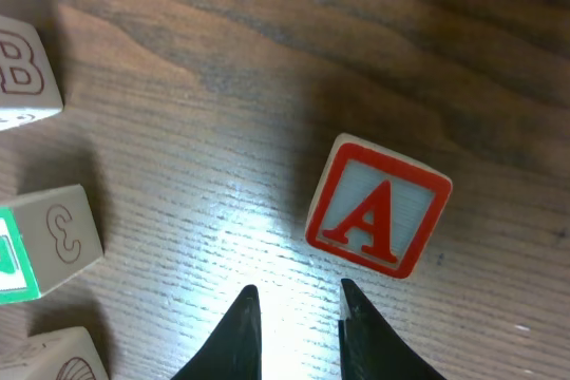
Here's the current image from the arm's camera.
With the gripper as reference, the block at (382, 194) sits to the right.
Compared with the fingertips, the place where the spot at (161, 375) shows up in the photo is lower.
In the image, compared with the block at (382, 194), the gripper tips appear lower.
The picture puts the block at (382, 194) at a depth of 84 mm.
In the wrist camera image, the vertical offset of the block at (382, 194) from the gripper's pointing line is 35 mm up.
